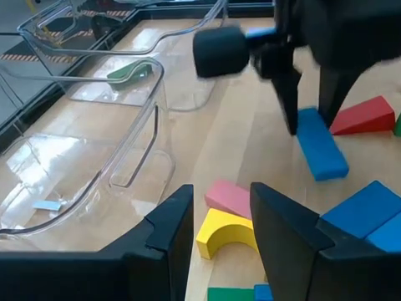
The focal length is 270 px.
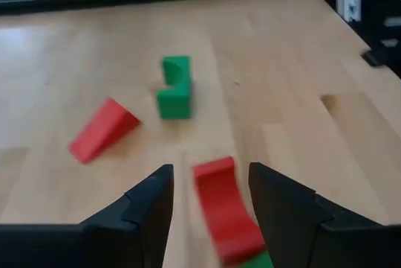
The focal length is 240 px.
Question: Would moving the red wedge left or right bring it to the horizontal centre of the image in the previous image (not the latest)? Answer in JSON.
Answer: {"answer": "left"}

